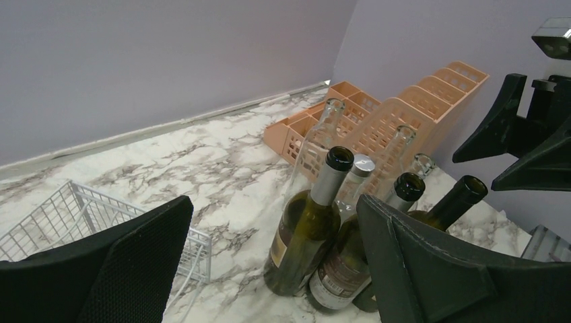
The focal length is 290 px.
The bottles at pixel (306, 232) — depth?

Roughly 34.7 cm.

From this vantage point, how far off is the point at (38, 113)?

Roughly 51.6 cm.

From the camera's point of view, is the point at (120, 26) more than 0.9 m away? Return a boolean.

False

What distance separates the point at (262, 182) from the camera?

Roughly 63.9 cm.

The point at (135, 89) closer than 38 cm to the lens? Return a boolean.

False

